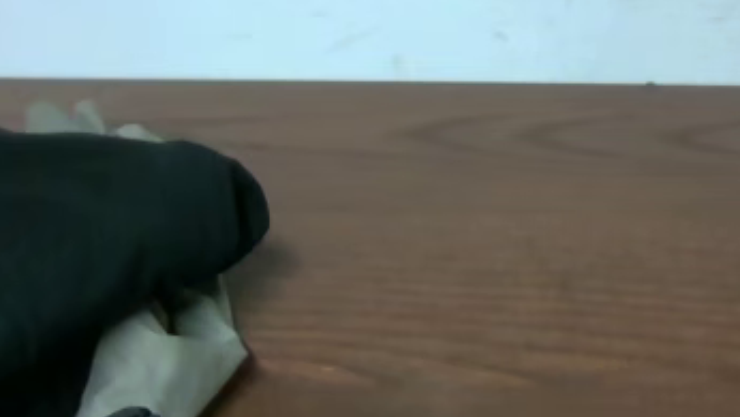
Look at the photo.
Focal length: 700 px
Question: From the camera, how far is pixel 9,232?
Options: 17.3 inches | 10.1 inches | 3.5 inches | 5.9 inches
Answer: 10.1 inches

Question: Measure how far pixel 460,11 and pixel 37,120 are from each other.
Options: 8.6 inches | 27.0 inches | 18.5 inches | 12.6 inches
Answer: 12.6 inches

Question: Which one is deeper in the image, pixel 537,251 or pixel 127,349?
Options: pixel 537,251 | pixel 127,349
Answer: pixel 537,251

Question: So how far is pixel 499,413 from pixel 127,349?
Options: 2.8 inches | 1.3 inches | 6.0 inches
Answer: 6.0 inches

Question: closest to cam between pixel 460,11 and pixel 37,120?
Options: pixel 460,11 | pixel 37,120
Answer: pixel 37,120

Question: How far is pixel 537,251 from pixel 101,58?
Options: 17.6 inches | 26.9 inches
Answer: 17.6 inches

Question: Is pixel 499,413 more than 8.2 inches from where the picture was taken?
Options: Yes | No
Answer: Yes

